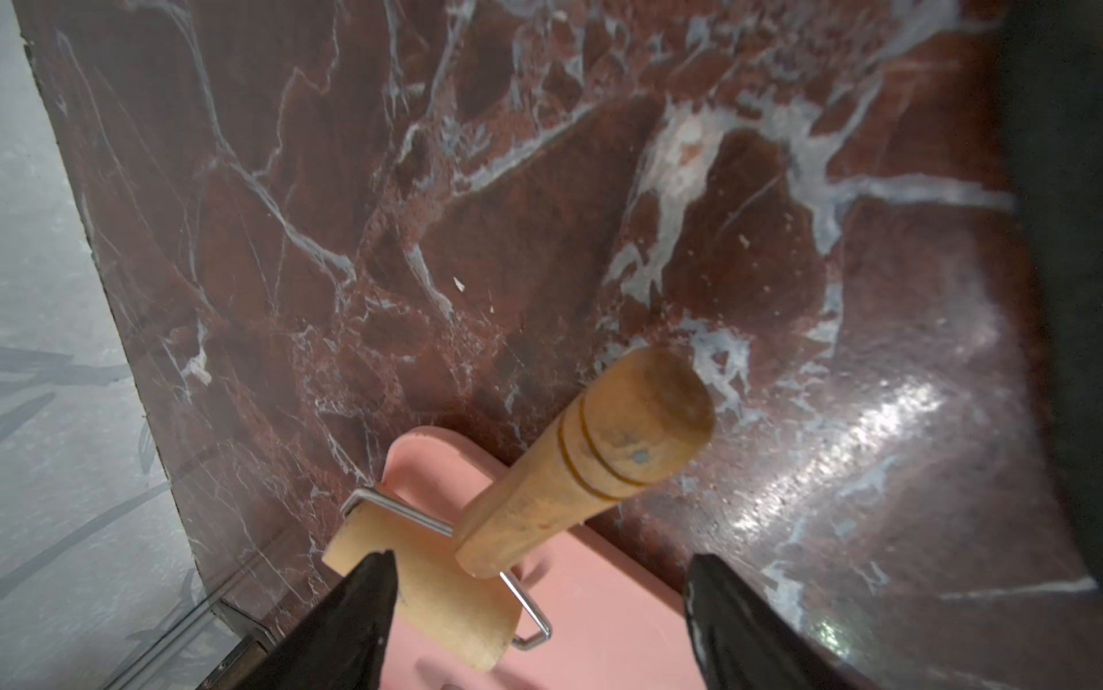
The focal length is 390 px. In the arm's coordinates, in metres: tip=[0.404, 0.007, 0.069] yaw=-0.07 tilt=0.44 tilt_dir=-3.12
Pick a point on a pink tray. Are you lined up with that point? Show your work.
Pink tray: at (618, 643)
Going straight down, the gripper lands at: (569, 508)
Gap right in the picture ≈ 0.017 m
Gap up in the picture ≈ -0.129 m
Picture right, in the arm's axes = (cos(yaw), sin(yaw)) = (cos(-0.07), sin(-0.07)) = (0.998, -0.070)
Picture up, in the arm's axes = (-sin(yaw), cos(yaw)) = (0.070, 0.998)
Move = gap right * picture right + gap up * picture up = 0.017 * (0.998, -0.070) + (-0.129) * (0.070, 0.998) = (0.008, -0.130) m
New position = tip + move = (0.404, 0.007) + (0.008, -0.130) = (0.412, -0.123) m
Distance to move = sqrt(0.008^2 + (-0.130)^2) = 0.130 m
Lined up (within 0.02 m)? 0.130 >= 0.02, so no
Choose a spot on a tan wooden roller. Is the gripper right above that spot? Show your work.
Tan wooden roller: at (637, 422)
Going straight down, the gripper lands at: (569, 508)
Gap right in the picture ≈ 0.016 m
Gap up in the picture ≈ 0.034 m
Picture right, in the arm's axes = (cos(yaw), sin(yaw)) = (cos(-0.07), sin(-0.07)) = (0.998, -0.070)
Picture up, in the arm's axes = (-sin(yaw), cos(yaw)) = (0.070, 0.998)
Move = gap right * picture right + gap up * picture up = 0.016 * (0.998, -0.070) + 0.034 * (0.070, 0.998) = (0.018, 0.033) m
New position = tip + move = (0.404, 0.007) + (0.018, 0.033) = (0.422, 0.040) m
Distance to move = sqrt(0.018^2 + 0.033^2) = 0.038 m
Lined up (within 0.02 m)? 0.038 >= 0.02, so no
